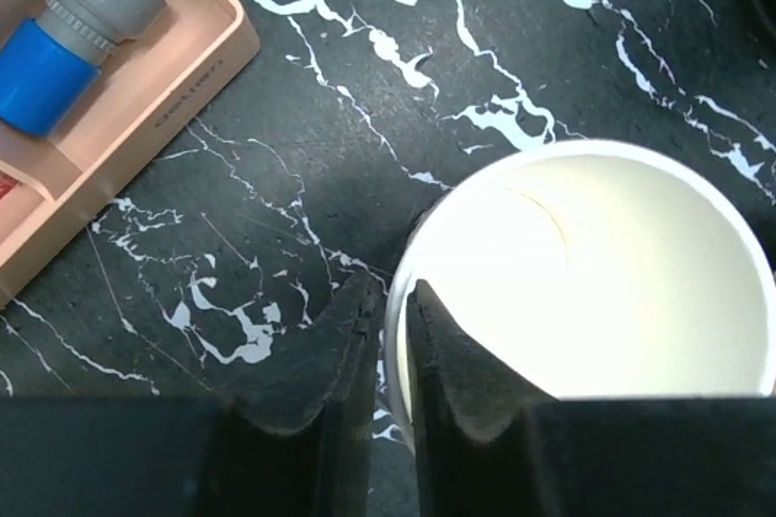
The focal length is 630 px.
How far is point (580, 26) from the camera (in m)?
0.245
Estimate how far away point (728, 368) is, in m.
0.148
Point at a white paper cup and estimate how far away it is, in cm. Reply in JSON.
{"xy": [589, 259], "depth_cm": 18.8}
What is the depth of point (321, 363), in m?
0.092
